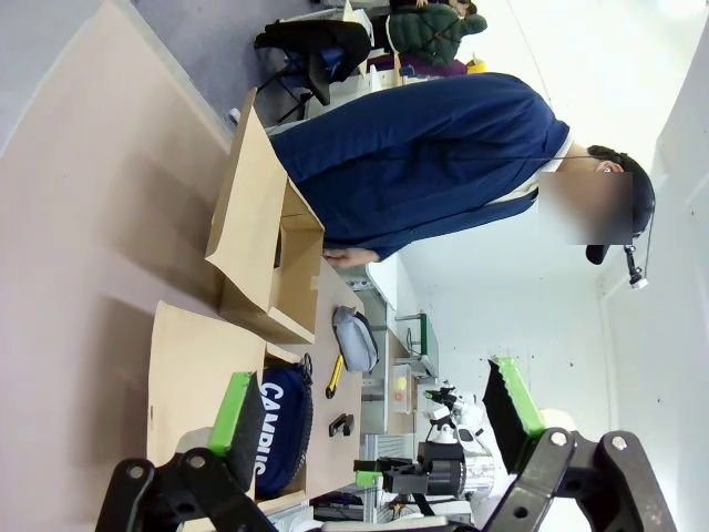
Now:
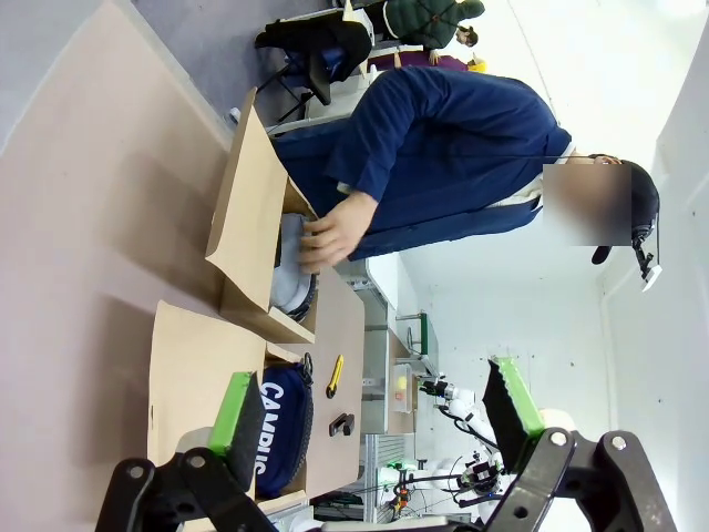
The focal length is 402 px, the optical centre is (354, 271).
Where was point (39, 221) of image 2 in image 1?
[39, 221]
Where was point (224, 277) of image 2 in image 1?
[223, 277]
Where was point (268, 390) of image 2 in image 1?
[268, 391]
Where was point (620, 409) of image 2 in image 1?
[621, 409]
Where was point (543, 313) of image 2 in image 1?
[542, 313]
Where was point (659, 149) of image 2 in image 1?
[659, 149]
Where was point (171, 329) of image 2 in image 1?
[170, 330]
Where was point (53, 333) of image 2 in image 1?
[53, 333]
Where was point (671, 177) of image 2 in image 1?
[671, 177]
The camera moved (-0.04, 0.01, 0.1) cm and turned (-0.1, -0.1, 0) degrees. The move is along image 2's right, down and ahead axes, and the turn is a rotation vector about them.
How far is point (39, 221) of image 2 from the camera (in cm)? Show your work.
In image 1: (39, 221)
Lens distortion: too large to triangulate
Depth by eye ≈ 29.4 cm
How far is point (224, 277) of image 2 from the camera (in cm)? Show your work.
In image 1: (223, 277)
Lens distortion: small
Without the rotation = (223, 277) rotated by (0.1, 0.1, 0) degrees = (224, 276)
Disparity in y = 276 - 277 = -1 px, too small to triangulate
Depth by eye ≈ 60.3 cm
